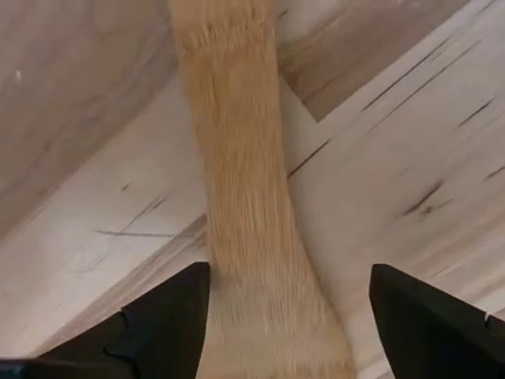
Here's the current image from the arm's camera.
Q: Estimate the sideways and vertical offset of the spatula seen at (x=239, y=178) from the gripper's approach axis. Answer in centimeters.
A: Go 1.4 centimeters left and 2.9 centimeters up.
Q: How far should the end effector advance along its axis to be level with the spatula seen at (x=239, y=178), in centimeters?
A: Approx. 0.9 centimeters.
